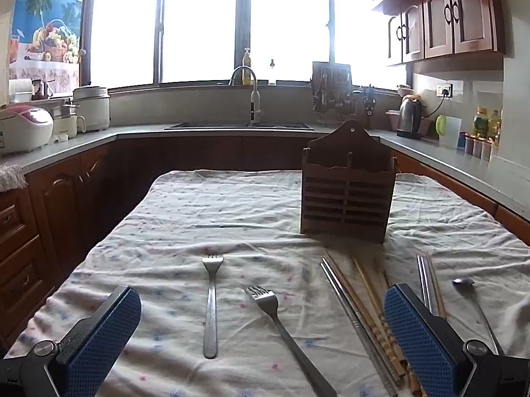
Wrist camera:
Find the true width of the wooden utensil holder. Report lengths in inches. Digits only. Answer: 5.7
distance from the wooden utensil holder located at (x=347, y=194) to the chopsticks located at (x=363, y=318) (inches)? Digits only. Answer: 8.3
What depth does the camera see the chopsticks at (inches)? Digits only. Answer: 11.1
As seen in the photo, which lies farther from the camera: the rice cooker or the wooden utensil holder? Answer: rice cooker
